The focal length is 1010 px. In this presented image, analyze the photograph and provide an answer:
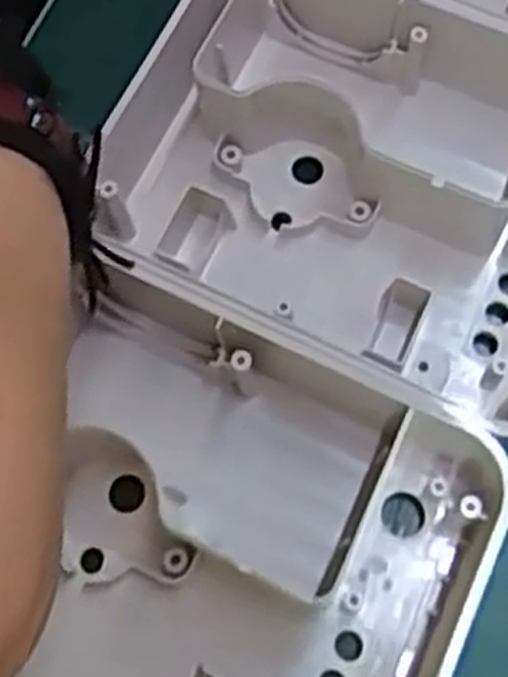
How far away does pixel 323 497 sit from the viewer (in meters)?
0.264

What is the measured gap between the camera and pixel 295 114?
0.924ft

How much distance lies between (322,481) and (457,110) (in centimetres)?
11.1

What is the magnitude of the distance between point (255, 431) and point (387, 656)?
0.060 m

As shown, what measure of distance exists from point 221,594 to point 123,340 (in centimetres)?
6.6

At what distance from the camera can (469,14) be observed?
252mm

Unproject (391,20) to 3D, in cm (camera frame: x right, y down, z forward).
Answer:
(3.8, -8.7, 26.5)

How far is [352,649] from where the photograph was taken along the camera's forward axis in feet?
0.830

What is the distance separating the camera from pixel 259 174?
28.2 centimetres

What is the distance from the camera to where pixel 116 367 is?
268 mm

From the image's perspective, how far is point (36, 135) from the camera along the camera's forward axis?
193mm

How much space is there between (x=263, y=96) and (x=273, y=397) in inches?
3.30

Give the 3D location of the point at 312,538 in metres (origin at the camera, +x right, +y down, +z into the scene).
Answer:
(0.015, 0.048, 0.263)

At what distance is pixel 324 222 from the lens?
273 mm

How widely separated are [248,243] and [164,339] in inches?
1.39

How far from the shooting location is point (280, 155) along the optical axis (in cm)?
28.2

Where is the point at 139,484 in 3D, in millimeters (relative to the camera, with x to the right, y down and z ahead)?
(-28, 35, 263)

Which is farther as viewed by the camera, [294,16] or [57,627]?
[294,16]

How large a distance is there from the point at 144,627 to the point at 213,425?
4.9 centimetres
